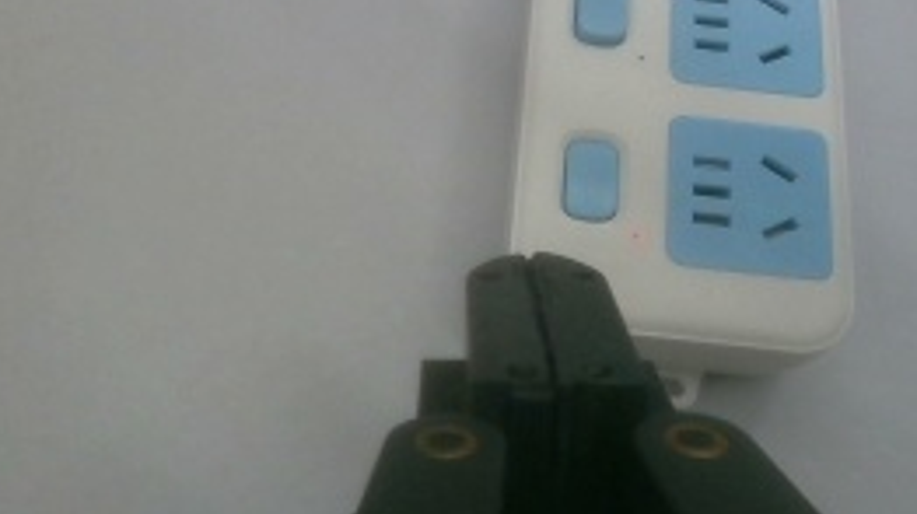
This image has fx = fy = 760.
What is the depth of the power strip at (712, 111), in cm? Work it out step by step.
Actual size ~ 6.9 cm
Edges: (523, 111), (841, 111)
Size in pixels = 841 - 523 = 318 px
Depth = focal length * actual size / size in pixels = 760 * 6.9 / 318 = 16.5 cm
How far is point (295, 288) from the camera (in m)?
0.179
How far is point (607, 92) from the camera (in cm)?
16.5
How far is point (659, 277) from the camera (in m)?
0.152
